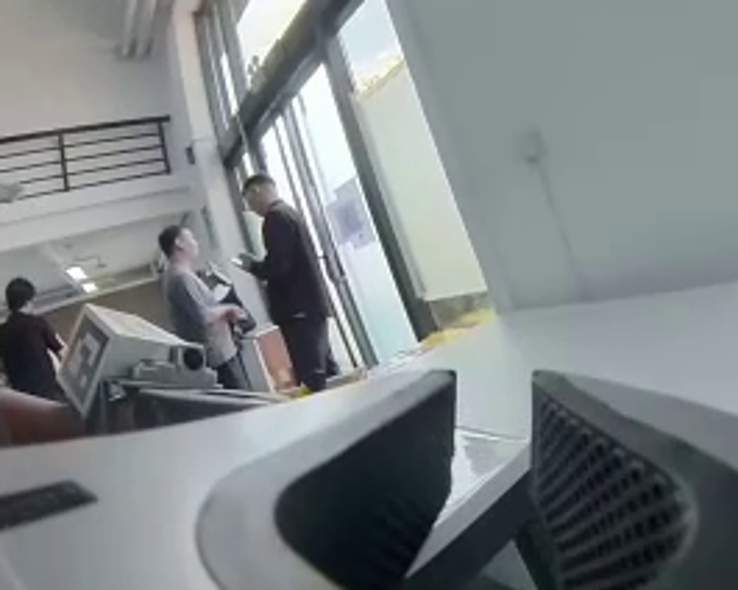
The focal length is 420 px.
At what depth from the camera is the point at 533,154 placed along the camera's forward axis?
43.02 inches

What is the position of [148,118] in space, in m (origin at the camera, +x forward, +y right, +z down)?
(4.823, -2.808, -1.975)

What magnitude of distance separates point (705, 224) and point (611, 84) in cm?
41.6

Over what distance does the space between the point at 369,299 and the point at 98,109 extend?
14.070 ft

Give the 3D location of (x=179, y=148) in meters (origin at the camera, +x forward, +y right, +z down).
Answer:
(4.876, -2.347, -1.618)

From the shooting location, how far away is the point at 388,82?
74.97 inches

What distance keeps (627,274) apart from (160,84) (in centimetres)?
576.7

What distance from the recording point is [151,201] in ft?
15.83

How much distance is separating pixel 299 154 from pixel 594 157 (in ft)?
7.75

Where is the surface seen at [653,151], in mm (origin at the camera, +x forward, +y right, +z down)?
(794, 660, -308)

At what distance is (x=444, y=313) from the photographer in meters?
2.24

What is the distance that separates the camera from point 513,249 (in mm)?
1317

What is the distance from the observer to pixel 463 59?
3.812 ft

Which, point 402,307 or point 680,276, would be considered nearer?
point 680,276

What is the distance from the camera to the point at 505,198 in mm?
1258

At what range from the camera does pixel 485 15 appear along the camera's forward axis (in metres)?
1.02

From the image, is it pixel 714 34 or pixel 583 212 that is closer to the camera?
pixel 714 34

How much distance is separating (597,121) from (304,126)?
2274mm

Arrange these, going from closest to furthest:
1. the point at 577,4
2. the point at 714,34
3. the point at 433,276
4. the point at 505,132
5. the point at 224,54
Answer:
the point at 714,34
the point at 577,4
the point at 505,132
the point at 433,276
the point at 224,54

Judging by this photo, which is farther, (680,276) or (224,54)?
(224,54)

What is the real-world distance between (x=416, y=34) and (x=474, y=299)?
48.11 inches

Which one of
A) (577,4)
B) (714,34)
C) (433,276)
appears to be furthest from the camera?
(433,276)

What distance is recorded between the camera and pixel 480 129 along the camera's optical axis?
1223 millimetres
